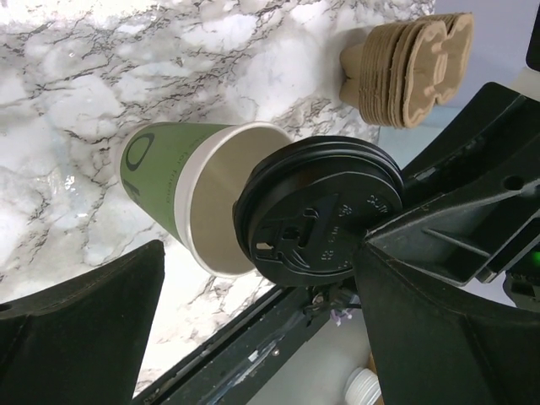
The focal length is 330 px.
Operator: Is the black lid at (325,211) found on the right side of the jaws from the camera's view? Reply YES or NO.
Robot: YES
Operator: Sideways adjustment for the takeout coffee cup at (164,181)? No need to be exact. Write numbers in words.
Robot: Left by two inches
